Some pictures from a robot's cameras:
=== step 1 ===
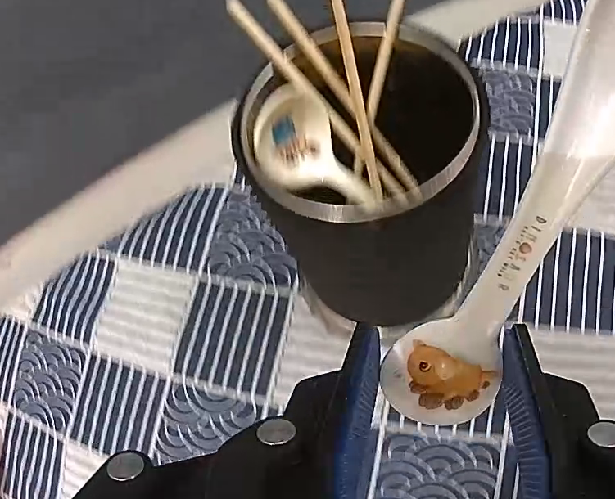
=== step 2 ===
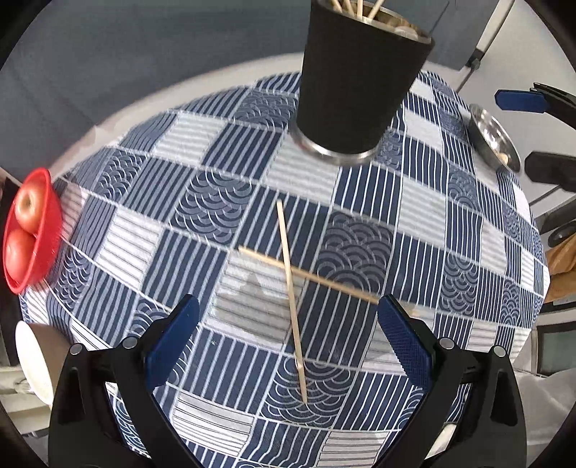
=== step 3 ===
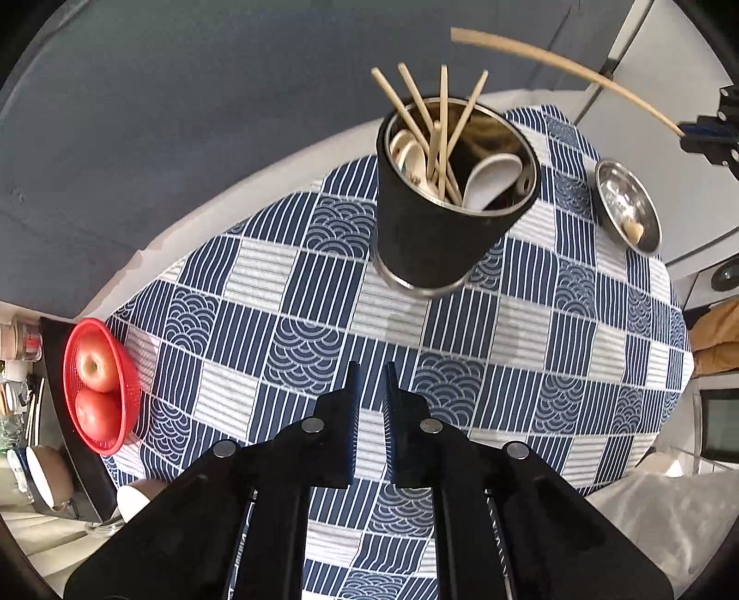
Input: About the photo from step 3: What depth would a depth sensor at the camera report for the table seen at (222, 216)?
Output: Around 0.319 metres.
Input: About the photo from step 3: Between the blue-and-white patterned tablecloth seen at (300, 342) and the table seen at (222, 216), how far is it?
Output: Around 0.194 metres.
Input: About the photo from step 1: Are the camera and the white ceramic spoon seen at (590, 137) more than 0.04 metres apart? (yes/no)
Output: Yes.
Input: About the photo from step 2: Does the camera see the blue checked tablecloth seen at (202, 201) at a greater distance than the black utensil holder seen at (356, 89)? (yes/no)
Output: Yes.
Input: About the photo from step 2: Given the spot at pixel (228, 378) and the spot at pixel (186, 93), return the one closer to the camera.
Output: The spot at pixel (228, 378).
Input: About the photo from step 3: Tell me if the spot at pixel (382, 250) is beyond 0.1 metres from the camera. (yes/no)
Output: Yes.
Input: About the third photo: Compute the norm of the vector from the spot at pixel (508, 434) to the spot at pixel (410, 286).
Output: Around 0.198 metres.
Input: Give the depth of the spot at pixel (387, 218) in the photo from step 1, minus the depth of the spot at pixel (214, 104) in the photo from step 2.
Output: -0.076 metres.
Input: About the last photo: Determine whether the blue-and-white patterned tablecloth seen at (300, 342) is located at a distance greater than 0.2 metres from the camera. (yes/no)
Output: Yes.
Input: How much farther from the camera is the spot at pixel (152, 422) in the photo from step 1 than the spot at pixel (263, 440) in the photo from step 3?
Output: 0.065 metres.
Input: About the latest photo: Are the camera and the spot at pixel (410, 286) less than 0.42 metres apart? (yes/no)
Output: Yes.
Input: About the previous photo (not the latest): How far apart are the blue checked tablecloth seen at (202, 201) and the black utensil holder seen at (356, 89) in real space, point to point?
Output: Around 0.178 metres.
